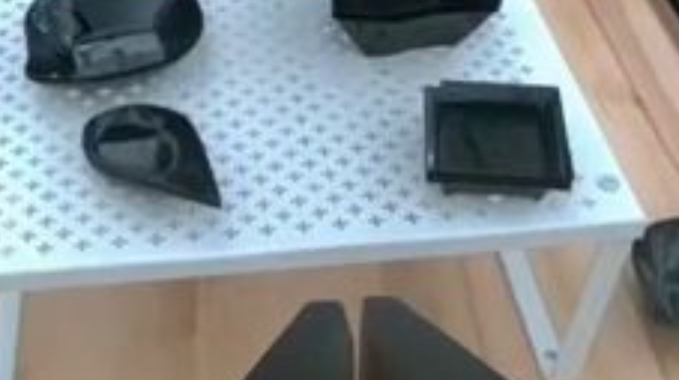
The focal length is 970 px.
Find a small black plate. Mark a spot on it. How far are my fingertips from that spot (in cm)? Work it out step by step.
Where the fingertips would meet: pixel (360, 336), depth: about 10.9 cm
Small black plate: pixel (495, 124), depth: about 44.7 cm
Ahead = object depth - fingertip depth = 44.7 - 10.9 = 33.8 cm
Right of the fingertips: about 9.5 cm
Down from the fingertips: about -4.0 cm
Straight-line distance = sqrt(ahead^2 + right^2 + down^2) = sqrt(33.8^2 + 9.5^2 + (-4.0)^2) = 35.3 cm
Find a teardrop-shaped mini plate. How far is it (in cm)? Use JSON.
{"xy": [142, 142], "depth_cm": 43.1}
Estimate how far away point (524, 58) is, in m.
0.502
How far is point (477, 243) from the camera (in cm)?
42.0
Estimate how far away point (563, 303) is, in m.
0.561
